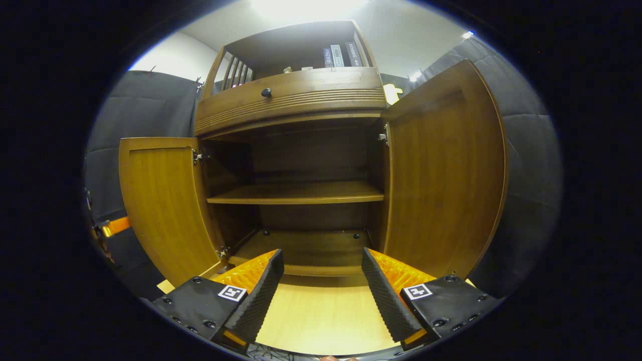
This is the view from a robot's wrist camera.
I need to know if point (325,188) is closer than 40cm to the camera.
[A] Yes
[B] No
B
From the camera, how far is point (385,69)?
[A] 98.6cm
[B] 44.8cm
A
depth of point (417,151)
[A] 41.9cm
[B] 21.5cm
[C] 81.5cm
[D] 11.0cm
B
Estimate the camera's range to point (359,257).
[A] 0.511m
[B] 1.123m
A
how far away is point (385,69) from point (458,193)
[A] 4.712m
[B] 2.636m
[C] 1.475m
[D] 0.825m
C
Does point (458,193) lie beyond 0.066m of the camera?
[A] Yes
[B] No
A
